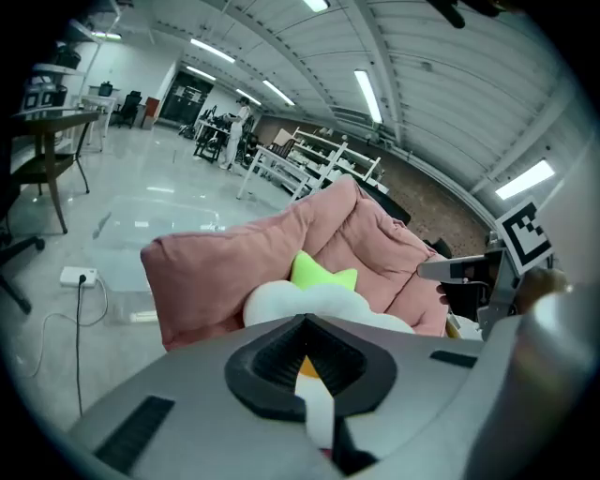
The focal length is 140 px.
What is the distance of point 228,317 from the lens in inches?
9.51

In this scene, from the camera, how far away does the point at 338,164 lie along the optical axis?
3.094m

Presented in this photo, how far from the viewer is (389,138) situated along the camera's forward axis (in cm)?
253.7

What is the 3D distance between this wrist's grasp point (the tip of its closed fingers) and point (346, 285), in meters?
0.344

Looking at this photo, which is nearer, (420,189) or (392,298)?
(392,298)

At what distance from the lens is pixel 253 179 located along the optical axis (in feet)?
10.664

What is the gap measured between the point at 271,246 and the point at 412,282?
0.520 meters

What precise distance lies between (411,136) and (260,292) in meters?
3.867

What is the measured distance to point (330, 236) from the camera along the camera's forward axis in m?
0.523

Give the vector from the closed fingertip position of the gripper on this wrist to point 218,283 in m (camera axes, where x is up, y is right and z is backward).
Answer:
(-0.011, -0.142, -0.094)

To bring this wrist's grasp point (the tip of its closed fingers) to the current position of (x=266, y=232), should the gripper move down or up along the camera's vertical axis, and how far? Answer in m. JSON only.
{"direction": "up", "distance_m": 0.081}

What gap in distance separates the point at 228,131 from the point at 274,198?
187.6 centimetres

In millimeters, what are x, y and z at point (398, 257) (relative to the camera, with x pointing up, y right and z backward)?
(-52, 361, -473)

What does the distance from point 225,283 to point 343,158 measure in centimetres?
384.8

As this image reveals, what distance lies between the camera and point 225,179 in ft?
7.245

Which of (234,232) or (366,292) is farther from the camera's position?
(366,292)

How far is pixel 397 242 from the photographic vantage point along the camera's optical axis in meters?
0.480

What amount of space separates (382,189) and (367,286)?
110.96 inches

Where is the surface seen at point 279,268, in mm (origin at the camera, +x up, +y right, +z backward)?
(-63, -57, -348)

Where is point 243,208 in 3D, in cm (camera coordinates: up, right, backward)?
(45.3, -76.9, -173.0)

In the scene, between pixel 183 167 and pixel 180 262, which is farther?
pixel 183 167

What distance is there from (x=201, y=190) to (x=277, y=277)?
71.17 inches

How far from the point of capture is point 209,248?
0.195 metres

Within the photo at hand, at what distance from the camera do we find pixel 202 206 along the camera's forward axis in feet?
4.128

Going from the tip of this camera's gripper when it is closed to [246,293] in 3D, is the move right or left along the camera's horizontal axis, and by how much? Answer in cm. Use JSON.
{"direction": "left", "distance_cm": 11.7}

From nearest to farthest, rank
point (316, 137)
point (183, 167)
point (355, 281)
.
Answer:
1. point (355, 281)
2. point (183, 167)
3. point (316, 137)

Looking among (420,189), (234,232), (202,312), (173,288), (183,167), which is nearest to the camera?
(173,288)
